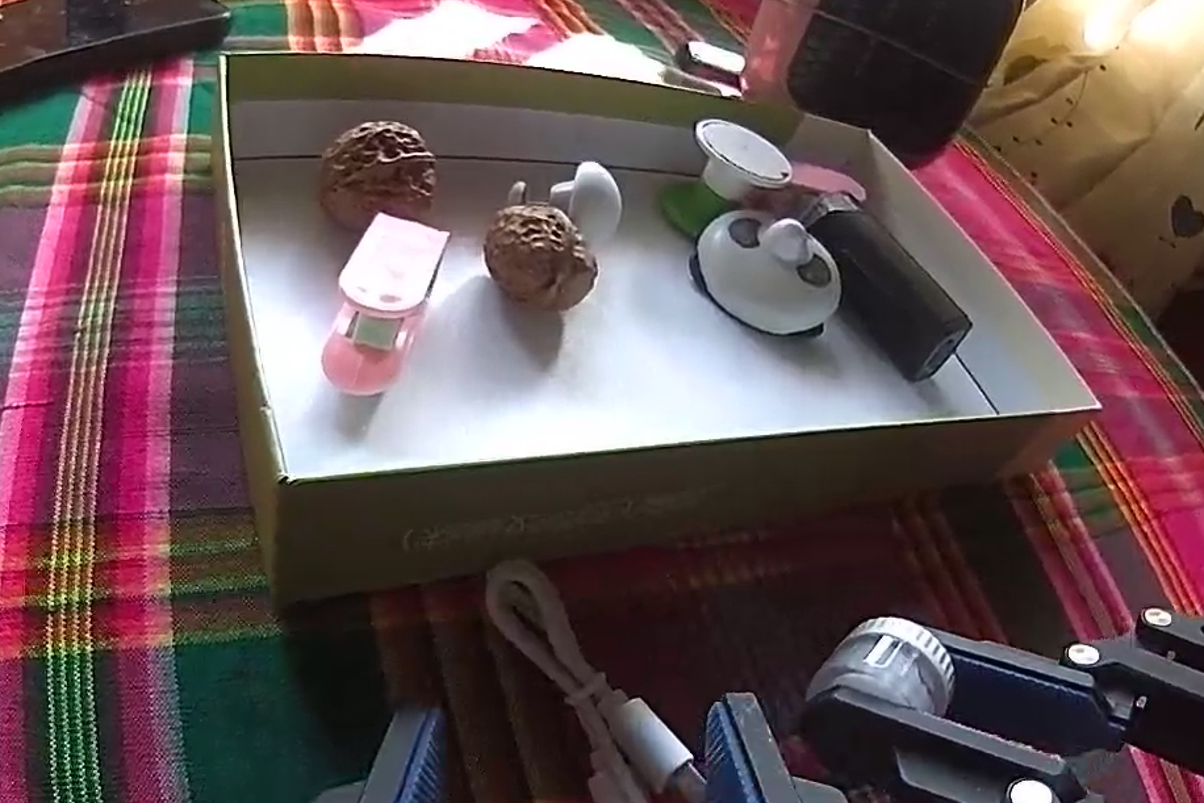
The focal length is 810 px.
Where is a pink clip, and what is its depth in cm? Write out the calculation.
Pixel: (388, 279)
Opposite edges: (342, 295), (422, 320)
Span in pixels = √((422 − 342)² + (320 − 295)²) = 84 px
True span ≈ 1.6 cm
Distance from the camera = focal length × true span / span in pixels = 810 × 1.6 / 84 = 15.4 cm
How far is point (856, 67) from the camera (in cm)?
30.7
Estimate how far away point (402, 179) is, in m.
0.185
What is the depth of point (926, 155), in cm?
34.4
